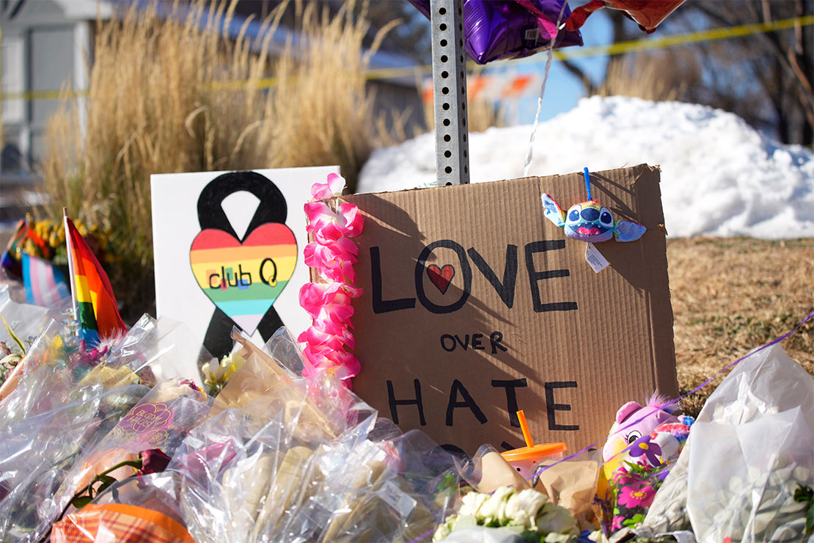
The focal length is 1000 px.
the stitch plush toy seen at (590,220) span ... 0.5 feet
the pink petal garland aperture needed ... 0.3 feet
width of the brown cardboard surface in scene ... 1.6 feet
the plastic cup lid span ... 0.3 feet
